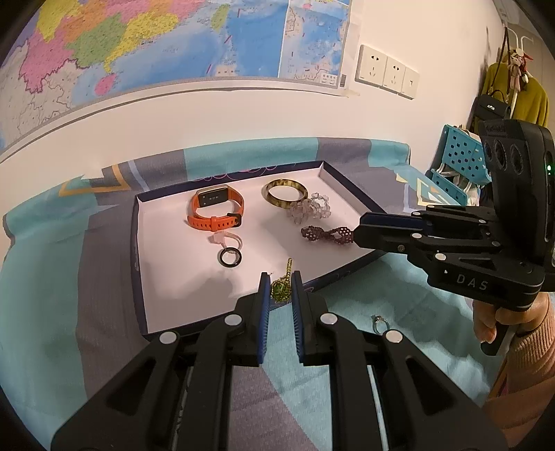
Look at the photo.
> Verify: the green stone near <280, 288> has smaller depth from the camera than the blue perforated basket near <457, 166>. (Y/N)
Y
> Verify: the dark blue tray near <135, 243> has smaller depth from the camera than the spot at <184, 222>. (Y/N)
Y
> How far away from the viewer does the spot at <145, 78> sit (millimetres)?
206 millimetres
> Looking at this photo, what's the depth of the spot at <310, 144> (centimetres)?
39.6 centimetres
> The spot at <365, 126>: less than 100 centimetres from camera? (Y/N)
Y
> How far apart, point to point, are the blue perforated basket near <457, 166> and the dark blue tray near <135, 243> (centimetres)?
101.9 centimetres
